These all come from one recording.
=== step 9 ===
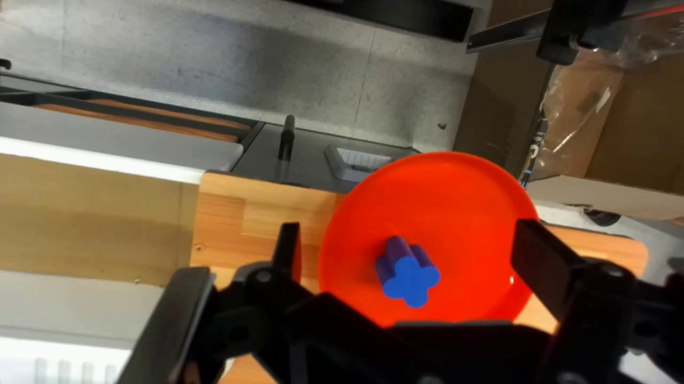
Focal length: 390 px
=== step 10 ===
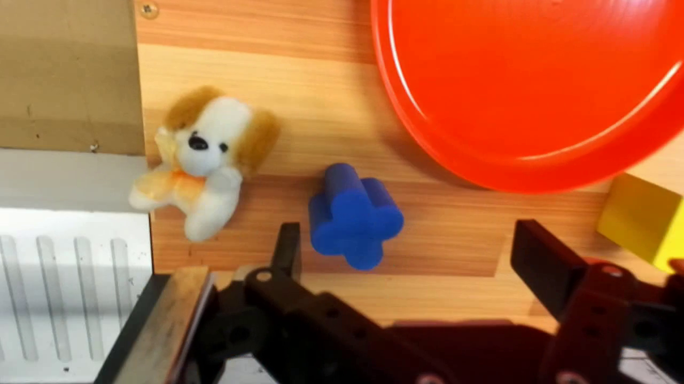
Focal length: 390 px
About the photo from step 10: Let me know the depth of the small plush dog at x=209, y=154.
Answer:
6.5 inches
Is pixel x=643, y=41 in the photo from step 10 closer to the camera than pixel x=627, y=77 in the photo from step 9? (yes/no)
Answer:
Yes
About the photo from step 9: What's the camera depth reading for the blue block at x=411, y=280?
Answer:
11.4 inches
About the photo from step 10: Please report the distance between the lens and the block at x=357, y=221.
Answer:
6.7 inches
